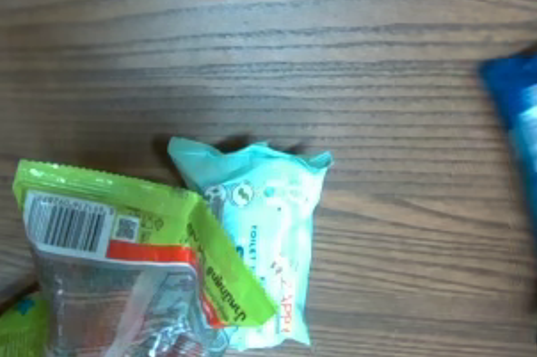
- How should the barcode at pixel x=68, y=224 be displaced, using the camera's left/right, up/down and forward/back directions, so that it sits where the green packet at pixel x=146, y=281 is?
- 3 cm to the right / 3 cm down / 2 cm forward
- Is the width of the barcode smaller than 5.2 cm? Yes or no?
- yes
